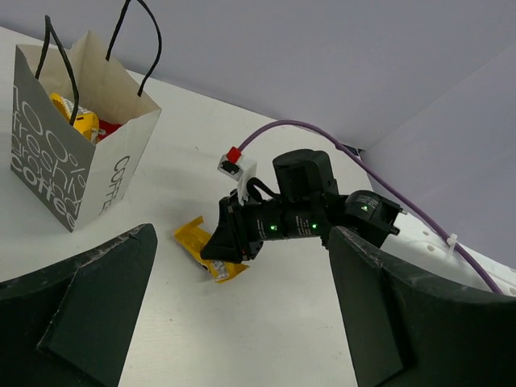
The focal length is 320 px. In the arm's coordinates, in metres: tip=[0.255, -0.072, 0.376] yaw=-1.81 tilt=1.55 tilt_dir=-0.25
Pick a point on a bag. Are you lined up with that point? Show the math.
Bag: pixel (77, 176)
Going straight down, the gripper lands at: (91, 360)
Offset right in the picture: about -0.088 m
Offset up in the picture: about 0.158 m
Picture right, in the arm's axes = (cos(yaw), sin(yaw)) = (cos(-1.81), sin(-1.81)) = (-0.237, -0.972)
Picture up, in the arm's axes = (-sin(yaw), cos(yaw)) = (0.972, -0.237)
Move = offset right * picture right + offset up * picture up = -0.088 * (-0.237, -0.972) + 0.158 * (0.972, -0.237) = (0.174, 0.048) m
New position = tip + move = (0.255, -0.072) + (0.174, 0.048) = (0.429, -0.024) m
Distance to move = sqrt(0.174^2 + 0.048^2) = 0.180 m
Lined up (within 0.02 m)? 0.180 >= 0.02, so no
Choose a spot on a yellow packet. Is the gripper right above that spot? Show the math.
Yellow packet: pixel (190, 235)
Going straight down, the gripper lands at: (91, 360)
Offset right in the picture: about 0.096 m
Offset up in the picture: about 0.197 m
Picture right, in the arm's axes = (cos(yaw), sin(yaw)) = (cos(-1.81), sin(-1.81)) = (-0.237, -0.972)
Picture up, in the arm's axes = (-sin(yaw), cos(yaw)) = (0.972, -0.237)
Move = offset right * picture right + offset up * picture up = 0.096 * (-0.237, -0.972) + 0.197 * (0.972, -0.237) = (0.169, -0.140) m
New position = tip + move = (0.255, -0.072) + (0.169, -0.140) = (0.424, -0.212) m
Distance to move = sqrt(0.169^2 + (-0.140)^2) = 0.219 m
Lined up (within 0.02 m)? 0.219 >= 0.02, so no
